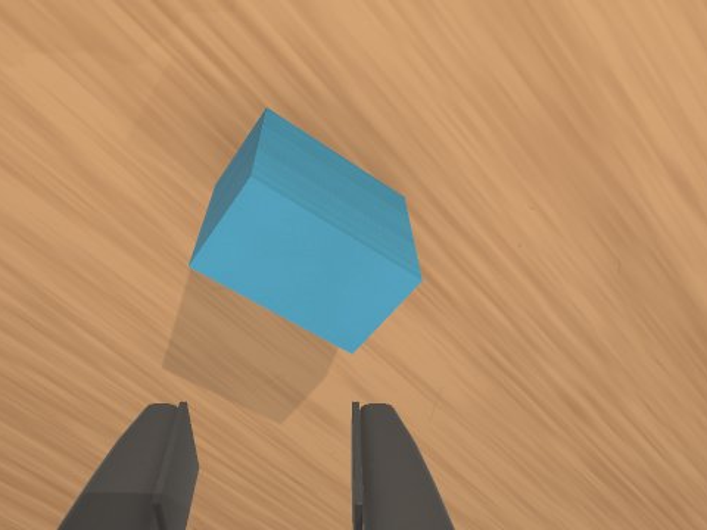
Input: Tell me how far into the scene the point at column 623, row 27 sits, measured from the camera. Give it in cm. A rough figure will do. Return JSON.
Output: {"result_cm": 16}
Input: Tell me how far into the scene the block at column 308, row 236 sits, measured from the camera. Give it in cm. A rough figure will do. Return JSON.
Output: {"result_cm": 14}
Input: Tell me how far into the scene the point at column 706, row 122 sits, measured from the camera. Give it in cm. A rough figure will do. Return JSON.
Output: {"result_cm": 18}
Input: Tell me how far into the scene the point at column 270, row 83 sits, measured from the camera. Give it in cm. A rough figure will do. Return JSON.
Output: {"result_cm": 17}
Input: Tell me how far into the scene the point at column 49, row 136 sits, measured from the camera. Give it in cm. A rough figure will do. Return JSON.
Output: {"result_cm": 17}
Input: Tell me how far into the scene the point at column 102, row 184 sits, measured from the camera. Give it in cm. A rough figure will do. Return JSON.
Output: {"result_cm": 18}
